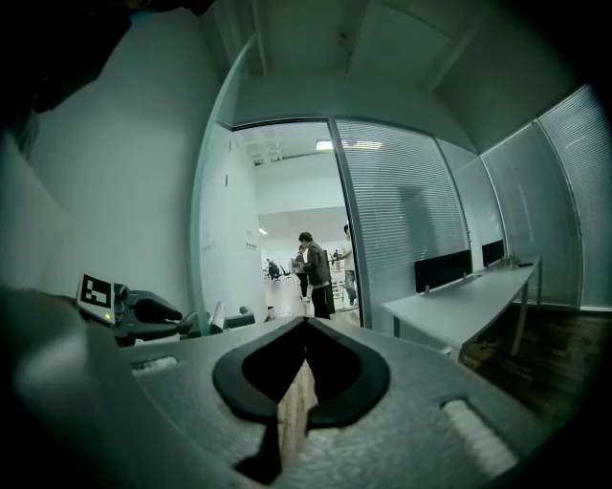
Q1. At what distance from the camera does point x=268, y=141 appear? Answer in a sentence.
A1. Seen from the camera, point x=268, y=141 lies at a depth of 221.3 cm.

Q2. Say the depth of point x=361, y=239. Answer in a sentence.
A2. Relative to the camera, point x=361, y=239 sits at a depth of 88.8 cm.

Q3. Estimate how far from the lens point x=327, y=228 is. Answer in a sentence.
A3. Point x=327, y=228 appears at a camera distance of 302.7 cm.

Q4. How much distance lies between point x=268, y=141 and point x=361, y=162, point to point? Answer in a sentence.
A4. As the crow flies, point x=268, y=141 to point x=361, y=162 is 204.1 cm.

